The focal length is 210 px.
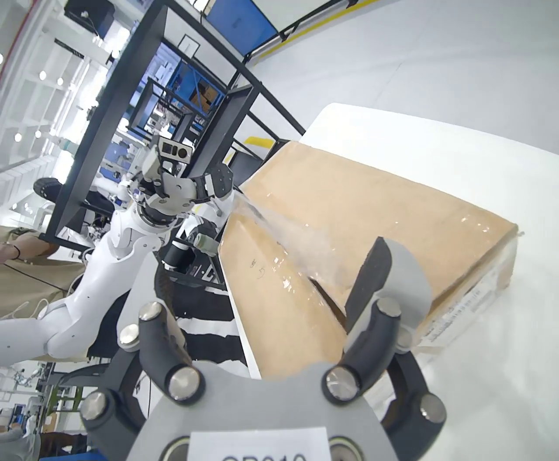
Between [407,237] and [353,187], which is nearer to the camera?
[407,237]

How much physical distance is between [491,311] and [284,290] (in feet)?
0.766

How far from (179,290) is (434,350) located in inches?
36.44

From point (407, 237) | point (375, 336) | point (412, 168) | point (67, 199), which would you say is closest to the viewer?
point (375, 336)

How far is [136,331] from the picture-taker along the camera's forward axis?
2.87 inches

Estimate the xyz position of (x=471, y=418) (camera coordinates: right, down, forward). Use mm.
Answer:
(210, 197, 197)

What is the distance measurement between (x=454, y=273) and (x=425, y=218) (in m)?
0.046

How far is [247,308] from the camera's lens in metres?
0.273

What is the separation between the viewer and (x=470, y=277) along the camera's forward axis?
13.2 cm

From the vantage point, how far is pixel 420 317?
74 millimetres

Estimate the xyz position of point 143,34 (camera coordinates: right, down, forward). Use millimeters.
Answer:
(-341, -523, 518)

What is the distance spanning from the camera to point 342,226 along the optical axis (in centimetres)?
21.1

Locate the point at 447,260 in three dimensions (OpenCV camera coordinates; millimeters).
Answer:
(119, 21, 139)

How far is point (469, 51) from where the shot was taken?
0.981m

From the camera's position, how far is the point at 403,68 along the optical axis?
125.4 centimetres

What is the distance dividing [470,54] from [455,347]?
5.088 feet

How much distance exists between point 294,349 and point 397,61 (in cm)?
186.0

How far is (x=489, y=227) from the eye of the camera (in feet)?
0.418

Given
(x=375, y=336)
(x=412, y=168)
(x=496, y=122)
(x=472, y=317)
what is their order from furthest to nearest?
1. (x=496, y=122)
2. (x=412, y=168)
3. (x=472, y=317)
4. (x=375, y=336)

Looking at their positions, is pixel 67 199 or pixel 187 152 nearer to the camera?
pixel 187 152

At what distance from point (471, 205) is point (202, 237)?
1.055 meters

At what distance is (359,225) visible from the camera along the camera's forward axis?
0.199 metres

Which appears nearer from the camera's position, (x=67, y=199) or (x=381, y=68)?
(x=67, y=199)
